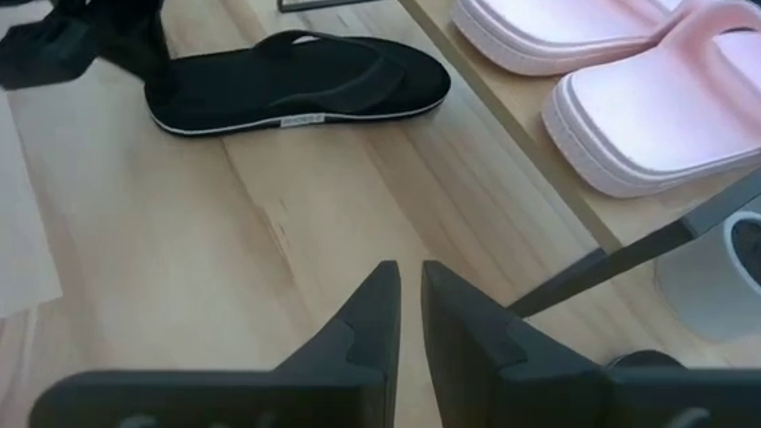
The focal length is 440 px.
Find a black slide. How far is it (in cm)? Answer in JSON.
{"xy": [330, 78], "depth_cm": 41.7}
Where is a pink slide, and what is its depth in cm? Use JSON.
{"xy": [569, 14], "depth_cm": 28.2}
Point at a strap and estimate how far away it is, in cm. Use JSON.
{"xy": [372, 87], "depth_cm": 41.7}
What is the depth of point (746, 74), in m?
0.266
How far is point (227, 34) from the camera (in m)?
0.440
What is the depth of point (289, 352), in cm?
30.0
